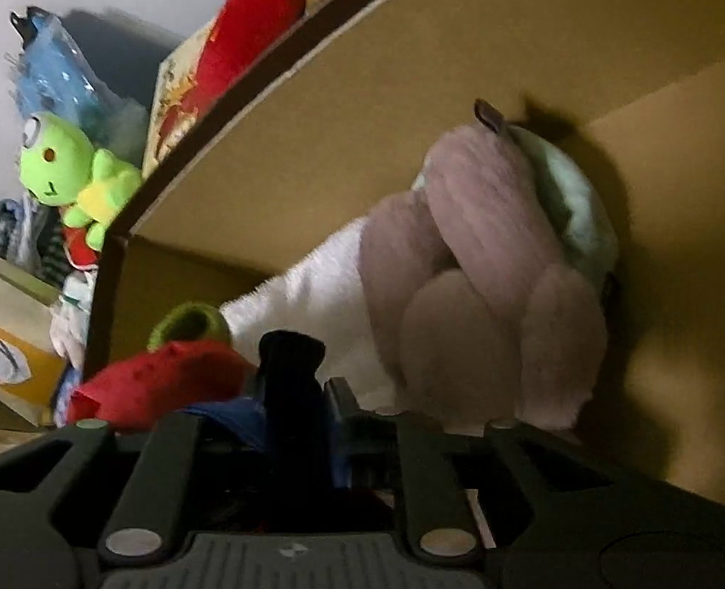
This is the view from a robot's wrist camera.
The distance between the lens and the spot at (665, 307) is 15.8 centimetres.
From the viewpoint of this photo, the spot at (423, 360) is 16.6 centimetres away.
The photo places the spot at (196, 133) at a depth of 21.8 centimetres.
Measured from the camera, the farther of the spot at (430, 335) and the spot at (575, 294) is the spot at (430, 335).
From the lens, the spot at (509, 348) is about 14.8 centimetres away.
The spot at (705, 36) appears at a camera distance of 14.5 centimetres.
